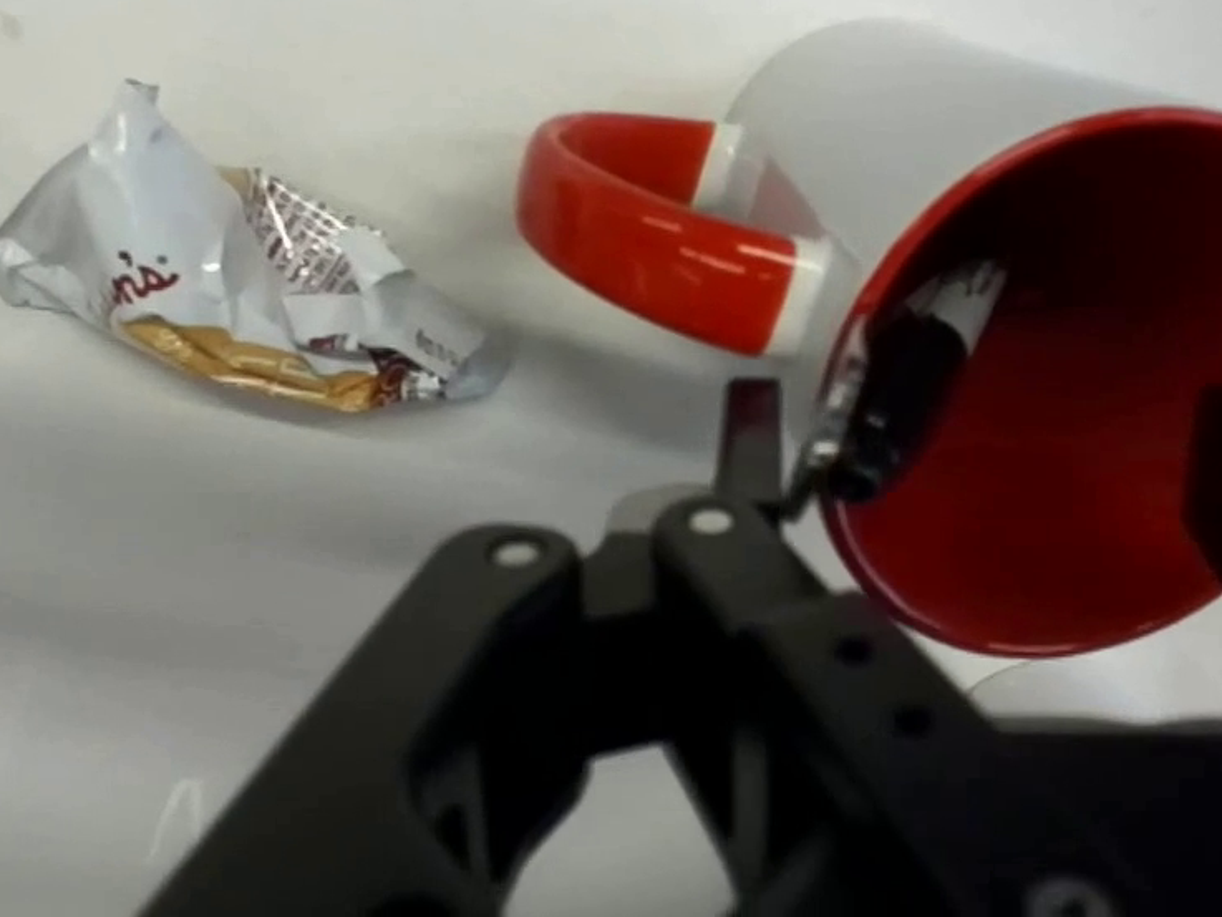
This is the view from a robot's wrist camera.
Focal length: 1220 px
Input: Moving sideways at a steady speed, the wrapper would exit the picture slowest by heading which way, right or left?
Output: Right.
Input: With pixel x growing to the right, is the x of the wrapper minus the x of the red-lined mug negative or positive?
Output: Negative.
